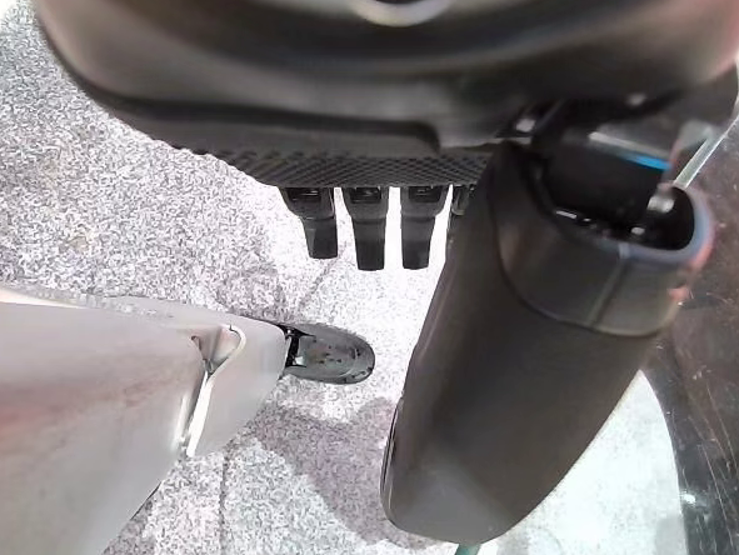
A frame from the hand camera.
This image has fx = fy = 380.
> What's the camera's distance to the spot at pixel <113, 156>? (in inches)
Maybe 19.9 in.
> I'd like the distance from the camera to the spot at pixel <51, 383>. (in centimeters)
8.3 cm from the camera.
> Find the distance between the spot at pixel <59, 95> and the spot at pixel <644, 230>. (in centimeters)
I'd say 67.3 cm.
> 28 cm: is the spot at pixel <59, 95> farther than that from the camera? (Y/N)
Y
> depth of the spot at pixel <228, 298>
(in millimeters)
That's 494 mm.
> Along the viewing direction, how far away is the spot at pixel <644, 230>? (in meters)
Close to 0.052 m.
